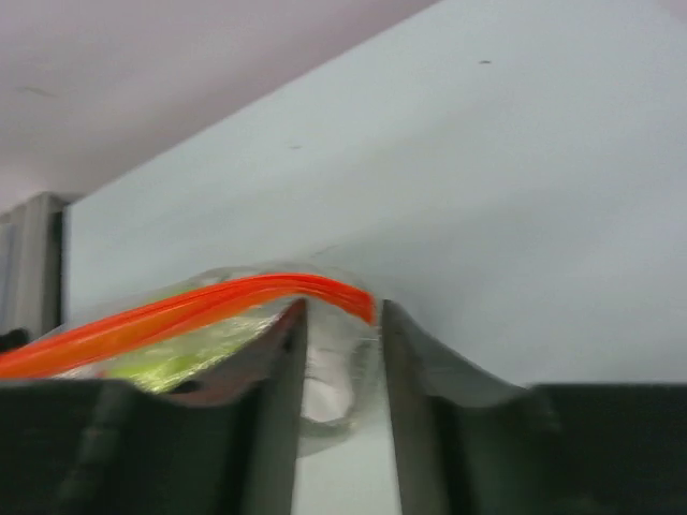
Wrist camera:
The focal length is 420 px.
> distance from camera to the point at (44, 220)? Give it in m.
0.581 meters from the camera.
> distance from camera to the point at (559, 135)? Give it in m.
0.367 meters from the camera.
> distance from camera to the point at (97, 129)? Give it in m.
0.547 meters from the camera.
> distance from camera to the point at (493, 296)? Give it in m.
0.329 meters from the camera.
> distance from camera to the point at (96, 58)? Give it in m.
0.478 meters from the camera.
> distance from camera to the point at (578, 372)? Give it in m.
0.288 meters from the camera.
